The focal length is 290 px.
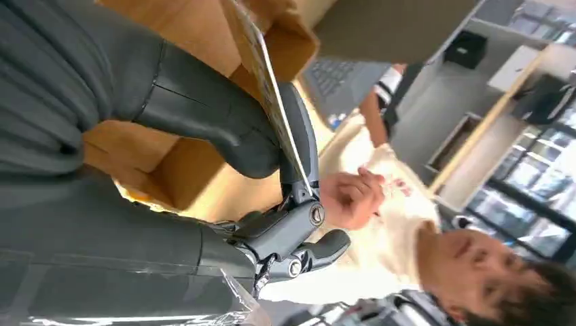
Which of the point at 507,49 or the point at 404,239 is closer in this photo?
the point at 404,239

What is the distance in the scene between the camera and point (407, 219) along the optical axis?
2.269 feet

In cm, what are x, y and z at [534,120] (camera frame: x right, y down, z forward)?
(185.9, -33.6, 219.6)

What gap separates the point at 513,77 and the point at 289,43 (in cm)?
244.5

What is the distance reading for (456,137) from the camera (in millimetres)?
2139

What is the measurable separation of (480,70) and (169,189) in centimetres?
276.6

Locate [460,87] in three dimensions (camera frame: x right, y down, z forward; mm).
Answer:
(1396, -633, 2375)

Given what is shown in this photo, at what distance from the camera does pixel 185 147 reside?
10.56 inches

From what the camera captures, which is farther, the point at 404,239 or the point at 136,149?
the point at 404,239

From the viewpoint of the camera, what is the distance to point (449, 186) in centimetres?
219.4

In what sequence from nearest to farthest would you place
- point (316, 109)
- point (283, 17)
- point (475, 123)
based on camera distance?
point (283, 17) < point (316, 109) < point (475, 123)

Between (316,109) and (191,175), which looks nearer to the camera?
(191,175)

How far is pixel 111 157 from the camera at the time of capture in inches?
9.73

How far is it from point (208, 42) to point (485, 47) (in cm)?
275.9

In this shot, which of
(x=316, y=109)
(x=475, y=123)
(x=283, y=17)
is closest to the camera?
(x=283, y=17)

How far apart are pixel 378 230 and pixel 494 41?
2447 mm

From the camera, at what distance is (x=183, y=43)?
24.3cm

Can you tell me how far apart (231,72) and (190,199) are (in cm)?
12.1

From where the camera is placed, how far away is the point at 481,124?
6.771ft

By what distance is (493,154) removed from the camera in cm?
218.4

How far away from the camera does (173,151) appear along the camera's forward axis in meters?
0.27

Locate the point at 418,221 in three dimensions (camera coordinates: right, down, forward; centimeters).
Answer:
(30.4, 13.2, 68.8)

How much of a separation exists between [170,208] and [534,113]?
2797mm
